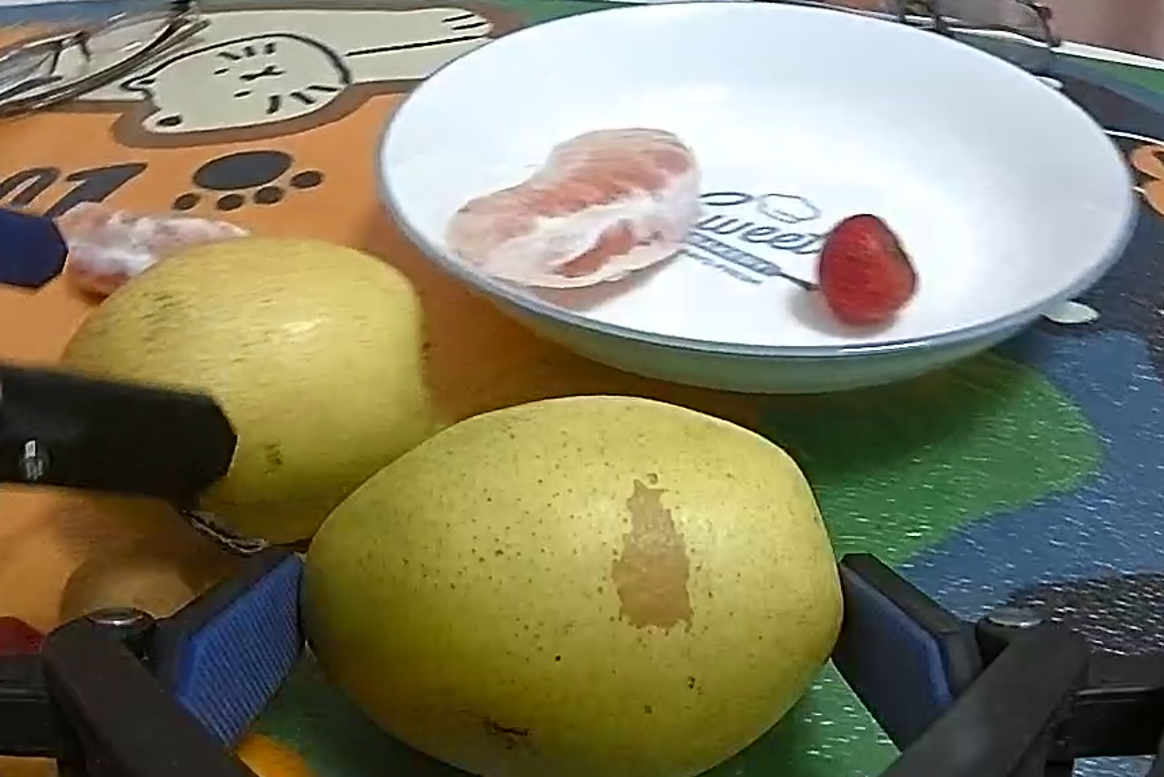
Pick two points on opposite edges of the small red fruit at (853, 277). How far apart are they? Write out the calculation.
True span ~ 2.3 cm
Edge pixels: (822, 295), (903, 249)
Span in the image = sqrt((903 - 822)**2 + (295 - 249)**2) = 93 px
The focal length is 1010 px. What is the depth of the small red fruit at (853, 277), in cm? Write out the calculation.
Depth = focal length * true span / span in the image = 1010 * 2.3 / 93 = 25.0 cm
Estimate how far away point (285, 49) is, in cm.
44.9
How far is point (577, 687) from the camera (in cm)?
10.9
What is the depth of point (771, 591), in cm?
11.3
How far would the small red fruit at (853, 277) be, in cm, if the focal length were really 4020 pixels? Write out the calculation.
Depth = focal length * true span / span in the image = 4020 * 2.3 / 93 = 99.4 cm
